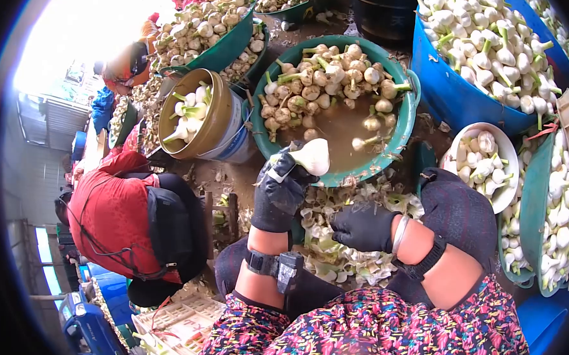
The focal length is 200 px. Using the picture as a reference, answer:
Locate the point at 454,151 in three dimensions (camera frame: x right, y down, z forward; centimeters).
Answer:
(44.3, -6.9, 37.0)

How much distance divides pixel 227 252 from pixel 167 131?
517mm

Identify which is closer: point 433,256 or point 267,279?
point 433,256

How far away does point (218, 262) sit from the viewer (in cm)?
35.9

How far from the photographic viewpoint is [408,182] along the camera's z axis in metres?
0.592

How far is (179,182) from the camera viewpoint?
26.38 inches

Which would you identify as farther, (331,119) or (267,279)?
(331,119)

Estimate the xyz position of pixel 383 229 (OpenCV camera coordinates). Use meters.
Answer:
(0.130, 0.070, 0.231)

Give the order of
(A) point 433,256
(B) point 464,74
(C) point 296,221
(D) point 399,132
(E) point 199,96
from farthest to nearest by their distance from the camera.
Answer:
(C) point 296,221, (E) point 199,96, (D) point 399,132, (B) point 464,74, (A) point 433,256

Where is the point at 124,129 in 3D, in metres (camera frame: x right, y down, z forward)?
(-1.316, -0.373, 1.176)

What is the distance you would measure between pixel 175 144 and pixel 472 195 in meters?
0.840

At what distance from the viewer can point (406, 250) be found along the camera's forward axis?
0.688ft

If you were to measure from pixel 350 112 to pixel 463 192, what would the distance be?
0.460m

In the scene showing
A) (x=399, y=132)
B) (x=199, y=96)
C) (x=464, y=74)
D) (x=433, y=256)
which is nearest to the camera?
(x=433, y=256)

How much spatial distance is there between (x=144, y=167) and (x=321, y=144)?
85.5cm

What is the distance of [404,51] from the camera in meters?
0.628

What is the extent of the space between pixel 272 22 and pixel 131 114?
1.350 metres

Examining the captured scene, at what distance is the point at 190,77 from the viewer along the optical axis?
22.95 inches

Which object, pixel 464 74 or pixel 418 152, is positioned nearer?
pixel 464 74

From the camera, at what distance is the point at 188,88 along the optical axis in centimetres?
61.9

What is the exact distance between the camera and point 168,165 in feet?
3.424

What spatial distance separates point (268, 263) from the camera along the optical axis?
0.288 meters

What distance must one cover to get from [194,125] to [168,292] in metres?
0.778
